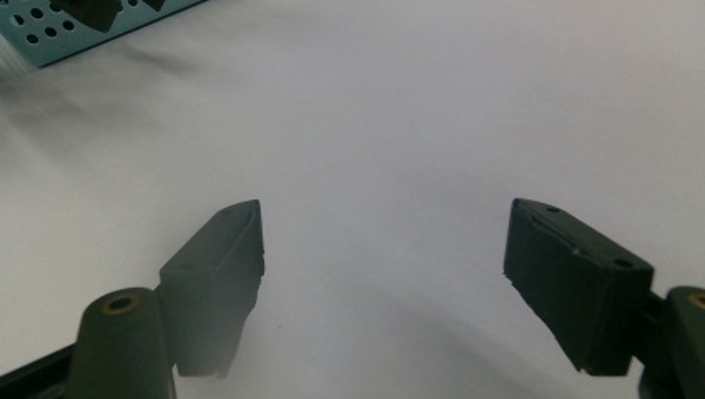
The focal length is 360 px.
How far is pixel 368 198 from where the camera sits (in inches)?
7.08

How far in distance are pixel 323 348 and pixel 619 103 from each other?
0.685ft

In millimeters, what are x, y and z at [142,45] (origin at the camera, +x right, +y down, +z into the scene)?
(-194, -142, 332)

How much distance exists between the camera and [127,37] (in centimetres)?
34.8

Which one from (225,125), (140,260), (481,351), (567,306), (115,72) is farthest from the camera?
(115,72)

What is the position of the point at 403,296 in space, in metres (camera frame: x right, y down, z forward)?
(0.020, 0.039, 0.144)

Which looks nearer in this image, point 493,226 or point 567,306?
point 567,306

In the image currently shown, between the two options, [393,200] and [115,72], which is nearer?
[393,200]

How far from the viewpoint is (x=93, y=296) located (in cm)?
16.1

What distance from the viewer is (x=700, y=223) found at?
151 millimetres

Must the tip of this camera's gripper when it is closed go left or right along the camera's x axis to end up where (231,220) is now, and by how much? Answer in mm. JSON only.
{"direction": "left", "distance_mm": 38}

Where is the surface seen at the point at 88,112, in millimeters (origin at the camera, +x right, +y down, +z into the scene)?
(-195, -64, 266)

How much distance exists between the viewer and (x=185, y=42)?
324 mm

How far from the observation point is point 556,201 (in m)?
0.166

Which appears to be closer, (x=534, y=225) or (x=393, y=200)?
(x=534, y=225)

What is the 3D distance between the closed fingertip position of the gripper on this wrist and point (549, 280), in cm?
4.9

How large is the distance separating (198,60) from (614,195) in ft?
0.997

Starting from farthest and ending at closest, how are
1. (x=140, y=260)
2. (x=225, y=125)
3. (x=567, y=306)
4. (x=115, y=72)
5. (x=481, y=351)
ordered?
(x=115, y=72) > (x=225, y=125) > (x=140, y=260) > (x=481, y=351) > (x=567, y=306)

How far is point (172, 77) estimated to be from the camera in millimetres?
285

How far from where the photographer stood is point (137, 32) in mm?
353

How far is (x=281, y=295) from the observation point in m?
0.150

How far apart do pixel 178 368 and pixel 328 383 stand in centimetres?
7.0

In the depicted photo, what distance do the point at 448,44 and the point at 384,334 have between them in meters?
0.223

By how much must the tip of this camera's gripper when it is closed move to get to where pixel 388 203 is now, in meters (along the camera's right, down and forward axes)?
(0.009, -0.004, 0.064)

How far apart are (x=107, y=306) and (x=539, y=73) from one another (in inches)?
10.07

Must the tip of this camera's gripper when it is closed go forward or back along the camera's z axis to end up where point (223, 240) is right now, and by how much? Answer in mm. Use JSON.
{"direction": "back", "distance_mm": 35}

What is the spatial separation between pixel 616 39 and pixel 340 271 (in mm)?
254
